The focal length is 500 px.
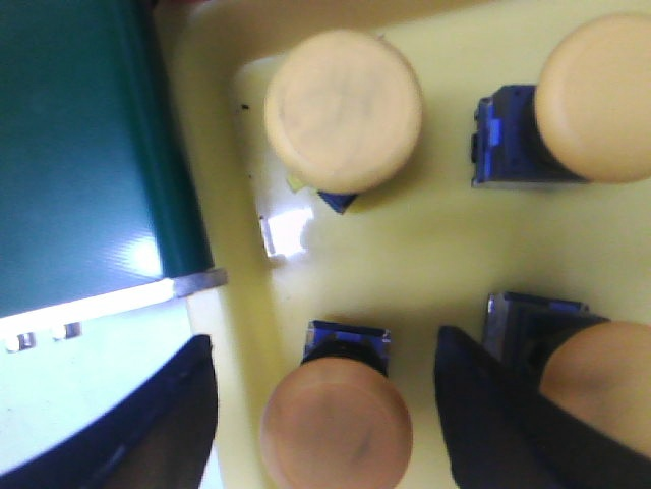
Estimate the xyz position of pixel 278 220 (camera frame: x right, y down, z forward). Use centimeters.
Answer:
(-1.7, -0.5, 19.6)

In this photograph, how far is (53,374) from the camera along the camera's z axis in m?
0.203

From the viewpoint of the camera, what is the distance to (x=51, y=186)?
0.130m

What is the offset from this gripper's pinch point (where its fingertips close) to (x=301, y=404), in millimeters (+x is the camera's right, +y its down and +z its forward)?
(-8, 8, 2)

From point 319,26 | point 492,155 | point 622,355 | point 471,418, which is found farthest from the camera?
point 319,26

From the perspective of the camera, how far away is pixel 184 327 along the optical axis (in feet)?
0.659

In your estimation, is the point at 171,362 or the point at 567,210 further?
the point at 567,210

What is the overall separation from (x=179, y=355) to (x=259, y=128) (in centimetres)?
11.6

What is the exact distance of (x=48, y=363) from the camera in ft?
0.666

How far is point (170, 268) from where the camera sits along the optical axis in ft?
0.423

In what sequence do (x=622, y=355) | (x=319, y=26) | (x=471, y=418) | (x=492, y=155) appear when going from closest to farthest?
(x=471, y=418) < (x=622, y=355) < (x=492, y=155) < (x=319, y=26)

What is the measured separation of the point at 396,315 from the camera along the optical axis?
0.637 ft

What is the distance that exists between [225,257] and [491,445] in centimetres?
11.0

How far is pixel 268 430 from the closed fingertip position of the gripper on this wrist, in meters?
0.022

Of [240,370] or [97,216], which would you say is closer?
[97,216]

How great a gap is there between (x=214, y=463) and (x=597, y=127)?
0.166 metres

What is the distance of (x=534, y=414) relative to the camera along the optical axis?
0.078 meters

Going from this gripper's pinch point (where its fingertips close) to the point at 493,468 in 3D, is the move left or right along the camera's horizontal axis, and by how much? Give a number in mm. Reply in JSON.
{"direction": "right", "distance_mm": 25}

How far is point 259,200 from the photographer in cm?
19.7

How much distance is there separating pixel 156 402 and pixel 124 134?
0.074 m

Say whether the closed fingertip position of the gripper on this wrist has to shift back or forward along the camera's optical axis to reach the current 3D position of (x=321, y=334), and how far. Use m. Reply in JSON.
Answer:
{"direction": "forward", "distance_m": 0.056}

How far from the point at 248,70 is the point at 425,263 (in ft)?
0.334

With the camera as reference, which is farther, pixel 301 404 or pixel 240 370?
pixel 240 370

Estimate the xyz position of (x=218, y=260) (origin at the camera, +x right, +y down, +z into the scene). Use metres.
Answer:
(-0.035, 0.009, 0.166)

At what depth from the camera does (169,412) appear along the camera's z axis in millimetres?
83

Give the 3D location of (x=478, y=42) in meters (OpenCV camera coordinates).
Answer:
(0.060, -0.073, 0.193)

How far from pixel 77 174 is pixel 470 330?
5.70 inches
